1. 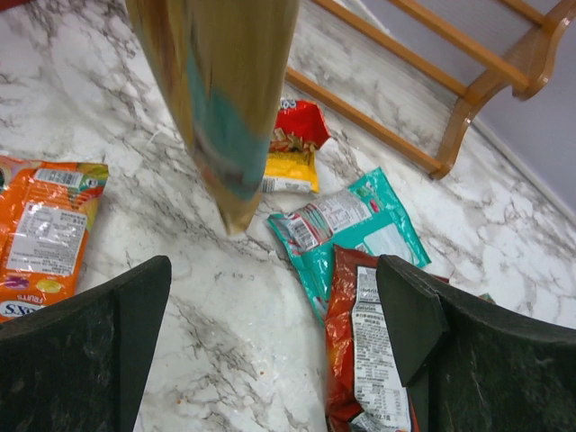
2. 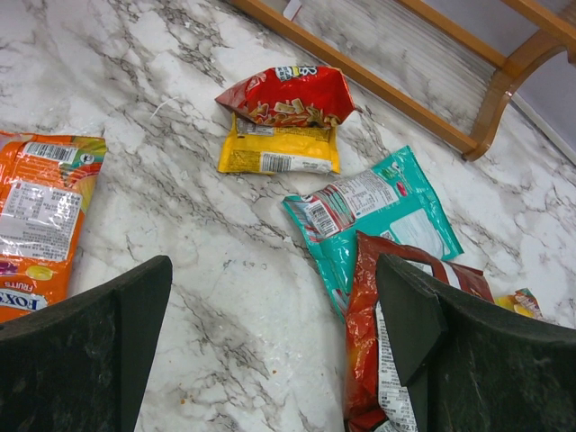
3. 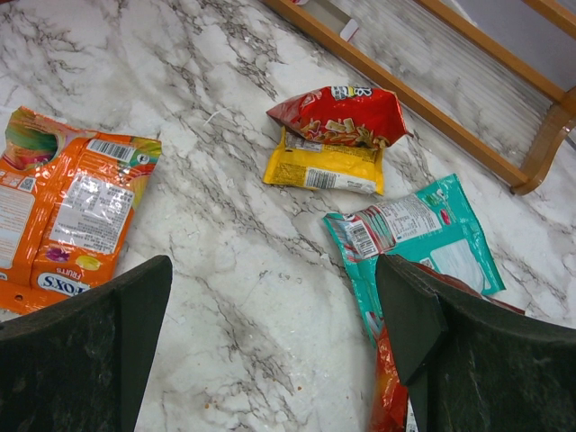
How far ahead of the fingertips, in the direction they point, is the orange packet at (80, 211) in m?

Along the tool axis, the orange packet at (80, 211) sits beyond the tool tip by 0.110 m.

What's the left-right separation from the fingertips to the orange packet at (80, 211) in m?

Lining my fingers up with the orange packet at (80, 211) takes a sideways move of 0.164 m to the left.

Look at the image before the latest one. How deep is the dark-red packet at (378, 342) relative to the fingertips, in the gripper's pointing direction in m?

The axial distance from the jaws to the dark-red packet at (378, 342) is 0.026 m.

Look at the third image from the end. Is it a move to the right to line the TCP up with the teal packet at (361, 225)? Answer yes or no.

yes

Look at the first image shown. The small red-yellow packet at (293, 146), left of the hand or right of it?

Measured against the claw, the small red-yellow packet at (293, 146) lies right.

